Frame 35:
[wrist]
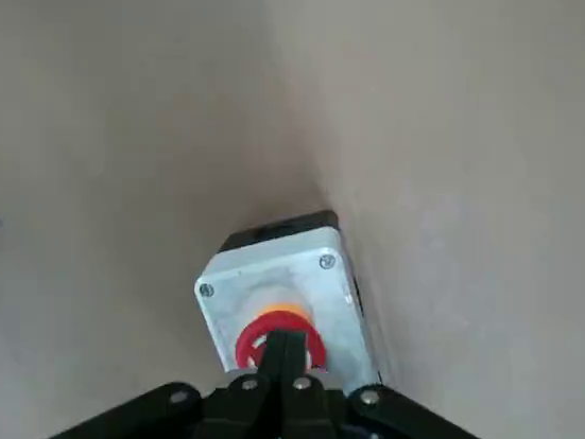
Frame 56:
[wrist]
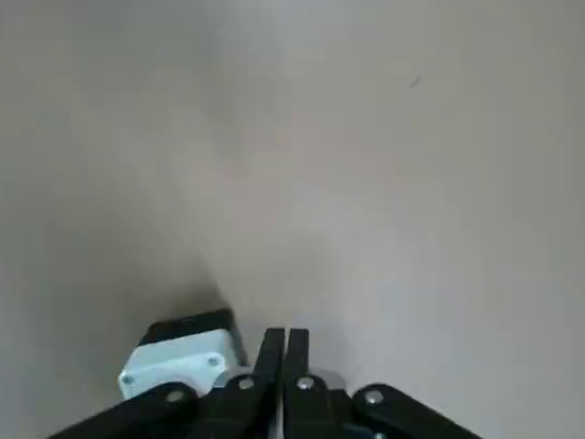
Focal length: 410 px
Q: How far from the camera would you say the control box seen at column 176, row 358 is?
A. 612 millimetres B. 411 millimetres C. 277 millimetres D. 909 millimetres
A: C
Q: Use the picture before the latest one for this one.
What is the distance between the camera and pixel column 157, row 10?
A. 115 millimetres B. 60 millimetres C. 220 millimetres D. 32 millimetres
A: C
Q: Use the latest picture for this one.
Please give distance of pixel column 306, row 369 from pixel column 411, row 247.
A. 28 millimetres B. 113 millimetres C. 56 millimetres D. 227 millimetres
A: D
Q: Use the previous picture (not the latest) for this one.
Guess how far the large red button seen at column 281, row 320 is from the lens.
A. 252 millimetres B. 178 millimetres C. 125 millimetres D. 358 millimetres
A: B
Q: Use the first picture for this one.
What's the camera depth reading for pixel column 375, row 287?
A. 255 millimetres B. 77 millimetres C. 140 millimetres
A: A
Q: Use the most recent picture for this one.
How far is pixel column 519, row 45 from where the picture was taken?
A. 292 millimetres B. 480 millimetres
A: A
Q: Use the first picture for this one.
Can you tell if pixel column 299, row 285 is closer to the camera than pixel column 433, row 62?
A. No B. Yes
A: B
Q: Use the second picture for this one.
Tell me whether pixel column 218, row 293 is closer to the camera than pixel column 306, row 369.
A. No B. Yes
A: A
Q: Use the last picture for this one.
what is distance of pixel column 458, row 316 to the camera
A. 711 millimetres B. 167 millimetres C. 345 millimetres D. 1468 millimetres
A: C
